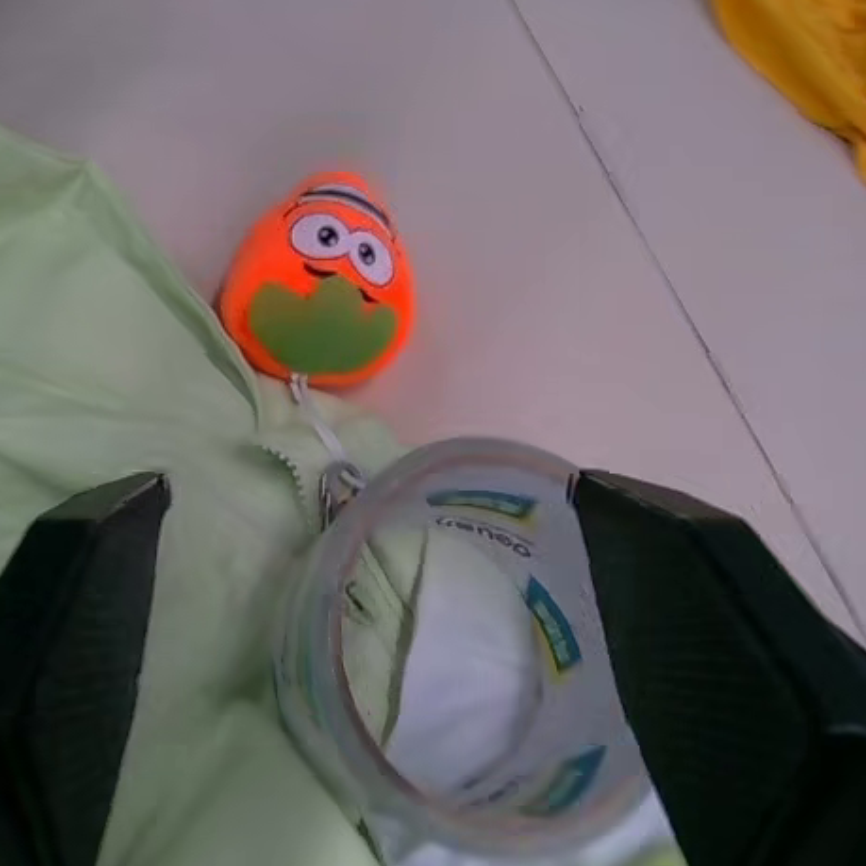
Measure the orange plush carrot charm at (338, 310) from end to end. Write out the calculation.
Physical size ≈ 6.6 cm
Edges: (264, 217), (382, 364)
Apparent size = √((382 − 264)² + (364 − 217)²) = 189 px
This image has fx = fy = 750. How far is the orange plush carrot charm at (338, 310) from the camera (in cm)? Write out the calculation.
Depth = focal length × physical size ÷ apparent size = 750 × 6.6 ÷ 189 = 26.2 cm
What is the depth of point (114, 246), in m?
0.27
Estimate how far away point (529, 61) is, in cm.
39.9
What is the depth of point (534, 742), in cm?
19.8
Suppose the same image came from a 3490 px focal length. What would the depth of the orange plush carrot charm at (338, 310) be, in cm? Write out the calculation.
Depth = focal length × physical size ÷ apparent size = 3490 × 6.6 ÷ 189 = 121.9 cm
